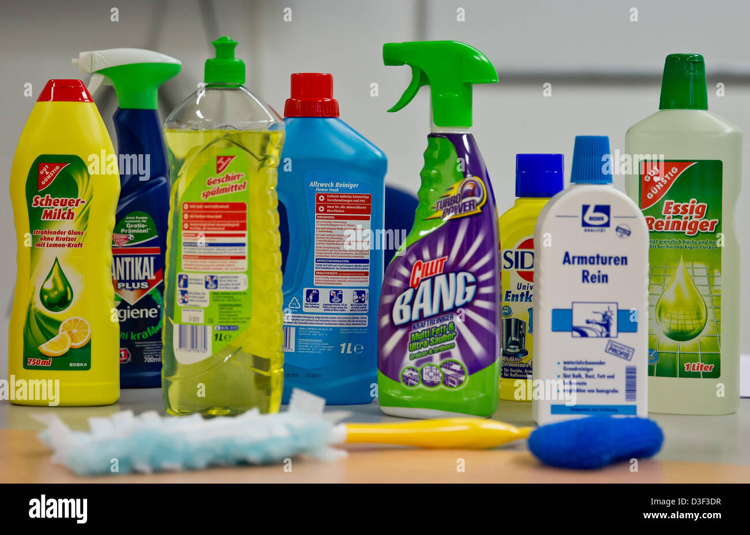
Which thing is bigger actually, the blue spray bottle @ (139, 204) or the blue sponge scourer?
Going with the blue spray bottle.
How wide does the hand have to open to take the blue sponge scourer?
1.3 inches or so.
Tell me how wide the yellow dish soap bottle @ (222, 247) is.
My estimate is 3.2 inches.
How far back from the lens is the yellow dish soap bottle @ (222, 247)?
It's about 34.7 inches away.
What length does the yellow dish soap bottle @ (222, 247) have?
It measures roughly 10.7 inches.
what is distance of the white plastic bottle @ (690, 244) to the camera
The camera is 37.0 inches from the white plastic bottle @ (690, 244).
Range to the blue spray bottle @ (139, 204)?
Depth: 39.7 inches.
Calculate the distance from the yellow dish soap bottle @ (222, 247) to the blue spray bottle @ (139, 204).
6.2 inches
